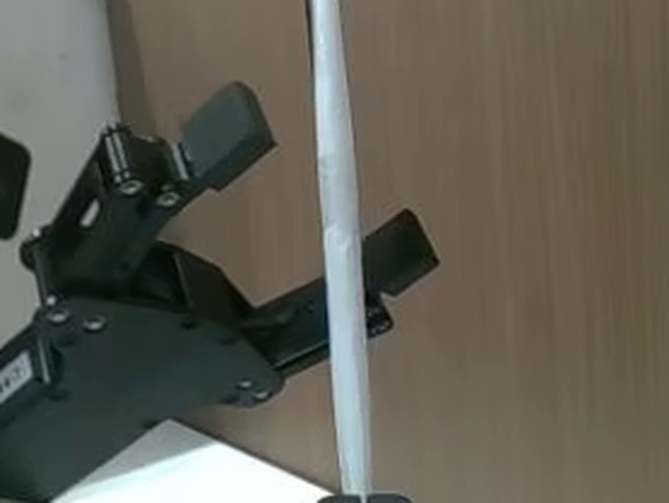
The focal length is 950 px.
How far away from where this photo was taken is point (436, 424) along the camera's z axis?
2.082 feet

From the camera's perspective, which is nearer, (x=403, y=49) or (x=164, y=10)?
(x=403, y=49)

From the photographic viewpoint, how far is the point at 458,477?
2.054 feet

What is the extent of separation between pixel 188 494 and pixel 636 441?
0.40 meters

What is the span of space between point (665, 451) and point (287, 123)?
36.8 cm

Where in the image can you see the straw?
[335,220]

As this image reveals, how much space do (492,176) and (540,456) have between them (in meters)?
0.17

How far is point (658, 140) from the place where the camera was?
458 mm

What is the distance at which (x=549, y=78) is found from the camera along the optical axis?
0.51 m

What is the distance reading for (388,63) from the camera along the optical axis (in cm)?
60.8

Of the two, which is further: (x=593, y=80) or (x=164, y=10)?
(x=164, y=10)

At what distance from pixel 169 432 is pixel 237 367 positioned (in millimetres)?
688

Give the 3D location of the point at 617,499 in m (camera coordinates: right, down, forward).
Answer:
(0.155, 0.136, 0.518)

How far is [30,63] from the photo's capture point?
2.998 feet

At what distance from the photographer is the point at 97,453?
0.924ft

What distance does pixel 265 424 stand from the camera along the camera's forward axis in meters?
0.83

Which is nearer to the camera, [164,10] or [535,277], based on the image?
[535,277]

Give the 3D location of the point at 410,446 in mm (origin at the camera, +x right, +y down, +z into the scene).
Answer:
(53, 138, 665)
